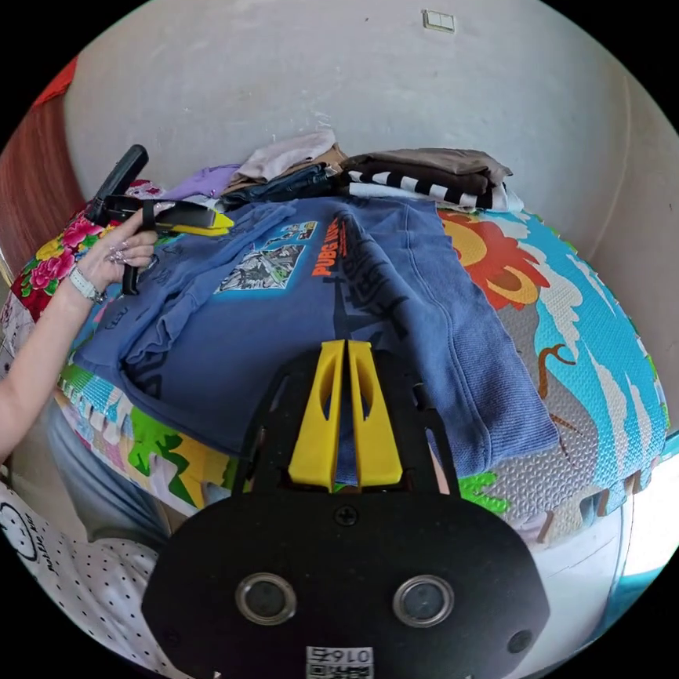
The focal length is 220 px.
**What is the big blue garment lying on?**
A colorful foam mat

**What's the distance from my viewpoint to the point at (179, 339)? Answer in meters.**
Roughly 0.222 m.

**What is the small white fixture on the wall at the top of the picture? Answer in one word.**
Switch

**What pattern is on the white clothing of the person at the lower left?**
It has small black dots scattered over white fabric.

**Could you estimate how far the printed graphic seen at (267, 269) is from the camera? Answer in meters.**
Roughly 0.281 m.

**Any idea how far the point at (412, 164) is from the printed graphic seen at (267, 269)? Answer in meters.**
Roughly 0.385 m.

